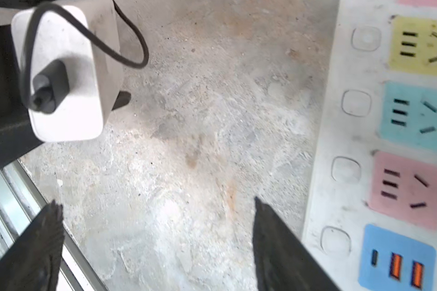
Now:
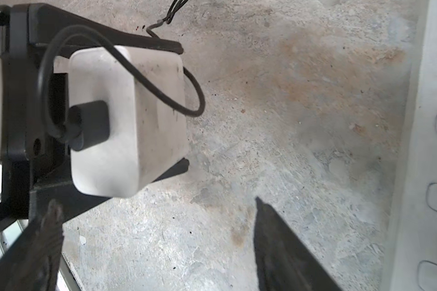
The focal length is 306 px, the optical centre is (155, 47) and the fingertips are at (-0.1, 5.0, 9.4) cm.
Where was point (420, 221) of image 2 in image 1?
[335, 124]
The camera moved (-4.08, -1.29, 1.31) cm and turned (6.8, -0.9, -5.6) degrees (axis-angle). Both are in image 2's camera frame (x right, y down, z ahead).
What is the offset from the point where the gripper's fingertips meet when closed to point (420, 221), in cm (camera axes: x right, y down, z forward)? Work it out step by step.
Match in image 1: (335, 124)
Lens distortion: small
With the camera's turn undone = (335, 124) rotated by (-6.8, 0.9, 5.6) degrees = (339, 184)
Parallax in x = 339 - 420 = -81 px
Pixels from centre = 339 - 155 = 184 px
Depth = (focal length * move right - pixels from centre * move ahead) / parallax = (306 * (-4.08) - 184 * 1.31) / (-81) = (-1248.48 - 241.04) / (-81) = -1489.52 / (-81) = 18.4 cm
Right of the camera ≈ 16.0 cm
Down from the camera ≈ 9.8 cm
From the fingertips = (right, down, depth) - fingertips = (16.0, 9.8, 18.4) - (-0.1, 5.0, 9.4) = (16.1, 4.8, 9.0) cm
Between the fingers? no
